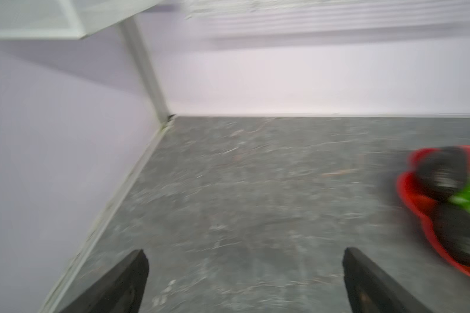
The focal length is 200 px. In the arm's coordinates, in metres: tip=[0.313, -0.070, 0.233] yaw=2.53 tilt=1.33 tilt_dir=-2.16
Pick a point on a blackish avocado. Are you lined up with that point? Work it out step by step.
Blackish avocado: at (441, 173)
Going straight down, the gripper lands: below the image
Gap right in the image: about 0.280 m
Gap up in the image: about 0.151 m
Image right, in the arm's axes = (cos(yaw), sin(yaw)) = (cos(2.53), sin(2.53)) = (-0.819, 0.574)
Image up, in the arm's axes = (-sin(yaw), cos(yaw)) = (-0.574, -0.819)
Move = gap right * image right + gap up * image up = 0.280 * (-0.819, 0.574) + 0.151 * (-0.574, -0.819) = (-0.316, 0.037) m
Goal = tip + move = (0.313, -0.070) + (-0.316, 0.037) = (-0.003, -0.033) m
Length of the move = sqrt((-0.316)^2 + 0.037^2) = 0.318 m
Lined up (within 0.02 m)? 0.318 >= 0.02, so no
